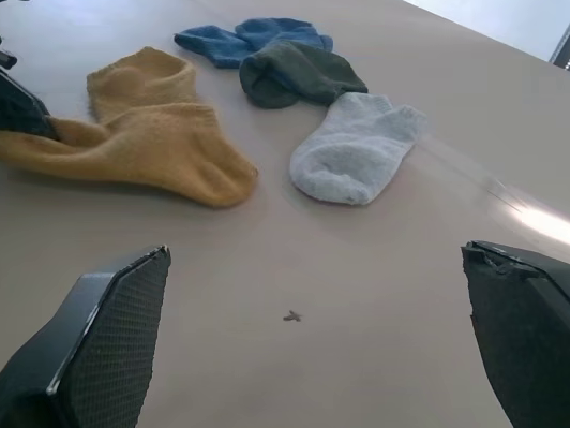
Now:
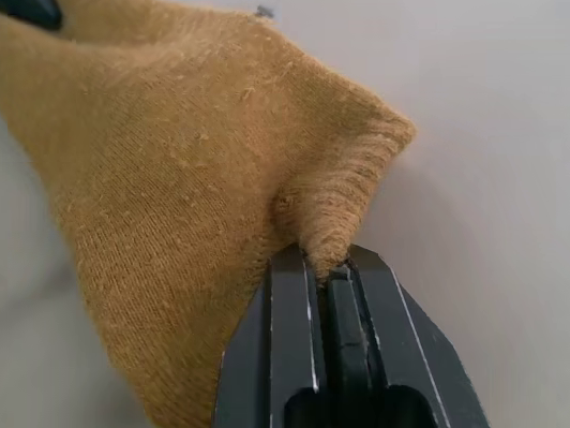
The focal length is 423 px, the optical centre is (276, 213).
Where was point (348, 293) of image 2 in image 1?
on the gripper
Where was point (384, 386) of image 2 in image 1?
on the gripper
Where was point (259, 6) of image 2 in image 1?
[288, 314]
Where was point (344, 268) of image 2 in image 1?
on the gripper
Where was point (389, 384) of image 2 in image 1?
on the gripper
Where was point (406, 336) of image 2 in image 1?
on the gripper
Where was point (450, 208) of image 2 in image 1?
out of view
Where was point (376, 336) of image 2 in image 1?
on the gripper
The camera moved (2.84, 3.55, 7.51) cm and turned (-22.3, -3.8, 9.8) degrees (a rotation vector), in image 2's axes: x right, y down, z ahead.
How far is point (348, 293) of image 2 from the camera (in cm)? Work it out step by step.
Same point in image 1: it moves with the camera, so can't triangulate
Depth ~ 7.1 cm
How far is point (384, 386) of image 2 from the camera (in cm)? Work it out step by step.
Same point in image 1: it moves with the camera, so can't triangulate
Depth ~ 5.7 cm
